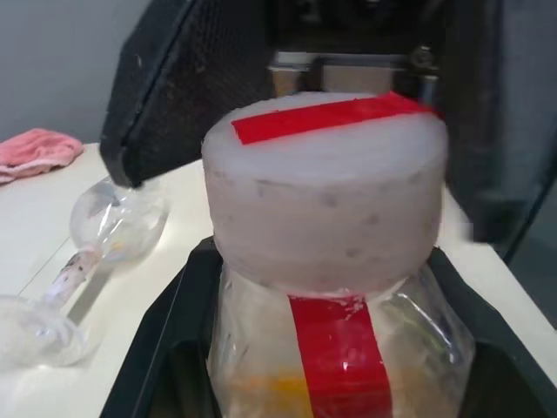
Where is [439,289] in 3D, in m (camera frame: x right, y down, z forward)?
(0.030, 0.015, 0.064)

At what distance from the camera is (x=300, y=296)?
0.061m

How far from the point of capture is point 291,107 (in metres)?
0.063

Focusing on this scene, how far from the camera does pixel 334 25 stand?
86 millimetres

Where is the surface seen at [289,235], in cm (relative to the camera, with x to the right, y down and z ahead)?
(0.1, 0.4, 5.5)

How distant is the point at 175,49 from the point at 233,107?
19mm

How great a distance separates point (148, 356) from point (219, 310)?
14 millimetres

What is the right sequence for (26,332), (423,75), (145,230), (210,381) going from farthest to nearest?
(145,230) → (26,332) → (423,75) → (210,381)

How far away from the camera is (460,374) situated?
0.060 meters

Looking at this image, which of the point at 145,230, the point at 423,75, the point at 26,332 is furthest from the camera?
the point at 145,230

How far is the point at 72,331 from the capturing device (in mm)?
238

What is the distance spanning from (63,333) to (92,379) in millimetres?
38

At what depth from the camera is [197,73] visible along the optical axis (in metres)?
0.060

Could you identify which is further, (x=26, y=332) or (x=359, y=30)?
(x=26, y=332)

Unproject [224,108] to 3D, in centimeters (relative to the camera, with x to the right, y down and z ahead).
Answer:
(-1.1, -2.1, 6.9)

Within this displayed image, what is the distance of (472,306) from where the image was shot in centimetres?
6.4

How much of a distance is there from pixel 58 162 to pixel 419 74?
0.650 metres

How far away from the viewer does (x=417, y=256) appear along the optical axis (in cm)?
6.2

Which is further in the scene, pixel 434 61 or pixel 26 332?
pixel 26 332

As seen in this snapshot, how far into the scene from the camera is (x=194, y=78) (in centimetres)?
6.0

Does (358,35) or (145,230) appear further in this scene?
(145,230)

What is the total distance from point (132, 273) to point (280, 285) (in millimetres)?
291

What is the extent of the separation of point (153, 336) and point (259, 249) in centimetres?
2.5
